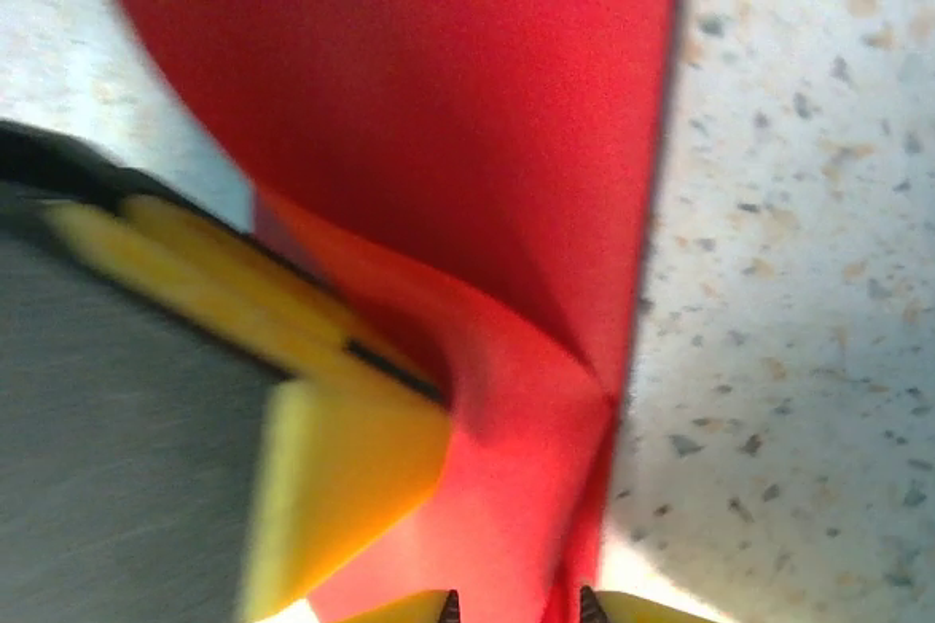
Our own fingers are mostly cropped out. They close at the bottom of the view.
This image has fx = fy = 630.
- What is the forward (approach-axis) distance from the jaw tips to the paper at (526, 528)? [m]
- 0.021 metres
